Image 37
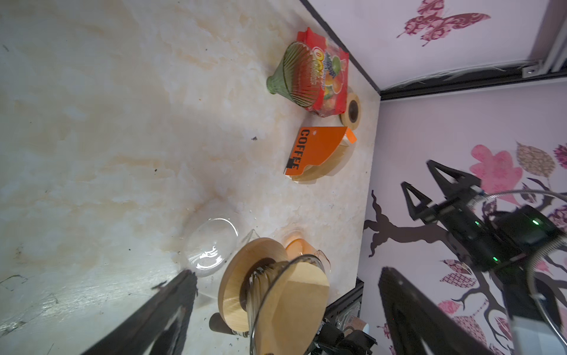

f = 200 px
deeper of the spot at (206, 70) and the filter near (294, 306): spot at (206, 70)
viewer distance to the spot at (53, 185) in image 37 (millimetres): 196
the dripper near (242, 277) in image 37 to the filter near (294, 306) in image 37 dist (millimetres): 71
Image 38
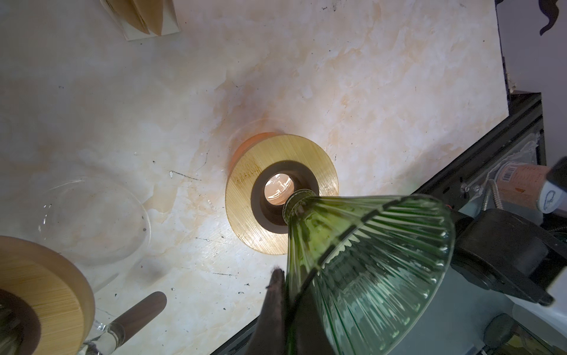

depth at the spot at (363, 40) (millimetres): 262
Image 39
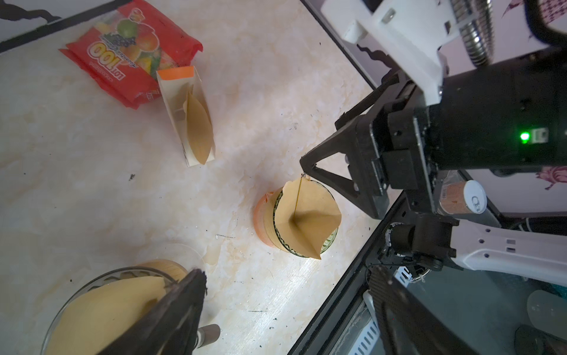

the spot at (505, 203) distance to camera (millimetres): 553
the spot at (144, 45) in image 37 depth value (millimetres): 237
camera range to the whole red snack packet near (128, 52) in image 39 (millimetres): 344
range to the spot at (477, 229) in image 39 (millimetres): 307
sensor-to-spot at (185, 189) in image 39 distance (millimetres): 372
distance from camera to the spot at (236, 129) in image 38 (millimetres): 241
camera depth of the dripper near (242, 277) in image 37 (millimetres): 220
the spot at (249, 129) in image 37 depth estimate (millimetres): 356
